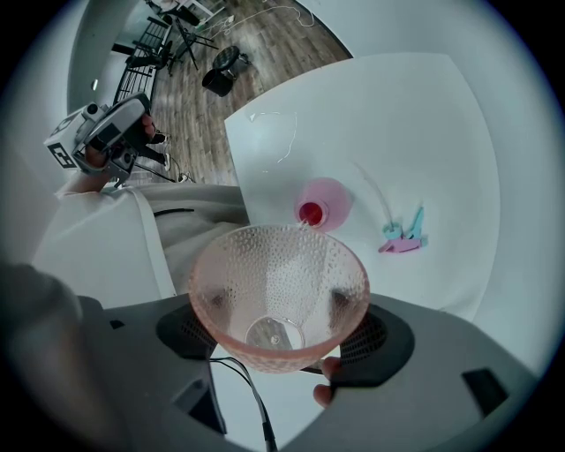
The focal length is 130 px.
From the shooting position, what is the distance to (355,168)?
0.208m

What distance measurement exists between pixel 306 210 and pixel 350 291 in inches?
2.80

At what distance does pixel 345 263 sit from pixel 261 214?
248mm

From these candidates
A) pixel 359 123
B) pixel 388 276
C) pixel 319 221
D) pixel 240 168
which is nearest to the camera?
pixel 319 221

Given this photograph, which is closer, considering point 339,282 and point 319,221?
point 339,282

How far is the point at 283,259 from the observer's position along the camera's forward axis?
0.099 metres

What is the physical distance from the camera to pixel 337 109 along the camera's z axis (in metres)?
0.192

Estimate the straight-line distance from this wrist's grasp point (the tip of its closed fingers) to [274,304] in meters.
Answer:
0.019

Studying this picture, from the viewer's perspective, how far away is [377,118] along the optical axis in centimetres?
16.8

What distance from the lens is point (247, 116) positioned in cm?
26.5

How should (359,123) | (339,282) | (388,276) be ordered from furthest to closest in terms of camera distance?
(388,276), (359,123), (339,282)

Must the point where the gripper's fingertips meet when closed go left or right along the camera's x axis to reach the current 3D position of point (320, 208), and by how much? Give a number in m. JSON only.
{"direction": "right", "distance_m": 0.042}

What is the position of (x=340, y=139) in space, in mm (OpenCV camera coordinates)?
(111, -151, 206)

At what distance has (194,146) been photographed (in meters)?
1.424

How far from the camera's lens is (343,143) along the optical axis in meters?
0.205

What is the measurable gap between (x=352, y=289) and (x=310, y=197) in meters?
0.079

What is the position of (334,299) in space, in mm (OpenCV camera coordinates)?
(37, 51, 79)

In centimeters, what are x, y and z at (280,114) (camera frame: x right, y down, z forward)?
(0.3, -23.0, 23.6)

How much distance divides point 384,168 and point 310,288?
0.231 m

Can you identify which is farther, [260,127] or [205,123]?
[205,123]

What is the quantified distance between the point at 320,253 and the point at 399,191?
21.6 cm

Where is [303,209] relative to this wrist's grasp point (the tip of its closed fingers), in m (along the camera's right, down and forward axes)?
(0.028, -0.065, 0.006)

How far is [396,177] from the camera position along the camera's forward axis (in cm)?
17.9

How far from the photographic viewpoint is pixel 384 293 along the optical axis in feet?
0.730

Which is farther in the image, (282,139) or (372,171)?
(282,139)

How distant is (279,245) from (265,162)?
0.761 feet

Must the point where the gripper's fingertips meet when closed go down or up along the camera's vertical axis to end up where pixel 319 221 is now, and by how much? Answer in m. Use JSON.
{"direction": "up", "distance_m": 0.055}
